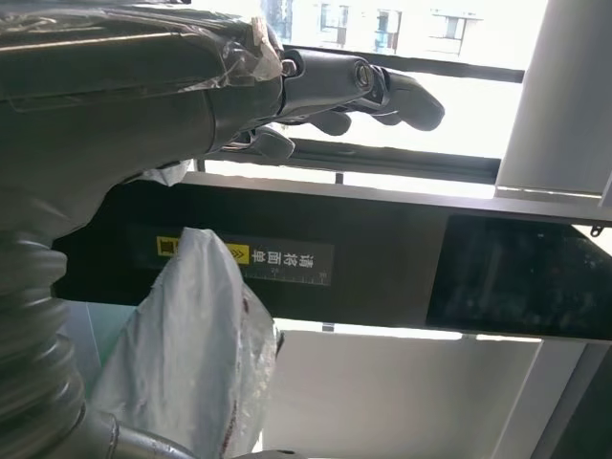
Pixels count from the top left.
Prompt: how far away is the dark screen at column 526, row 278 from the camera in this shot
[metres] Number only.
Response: 0.411

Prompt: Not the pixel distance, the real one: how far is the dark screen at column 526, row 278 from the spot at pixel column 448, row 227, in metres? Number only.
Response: 0.106

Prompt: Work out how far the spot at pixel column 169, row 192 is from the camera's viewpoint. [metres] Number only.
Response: 0.404

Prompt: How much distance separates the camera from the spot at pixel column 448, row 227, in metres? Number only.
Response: 0.396

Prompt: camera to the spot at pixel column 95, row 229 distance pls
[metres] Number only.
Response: 0.428

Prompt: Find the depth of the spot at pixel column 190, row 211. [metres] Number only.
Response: 0.410

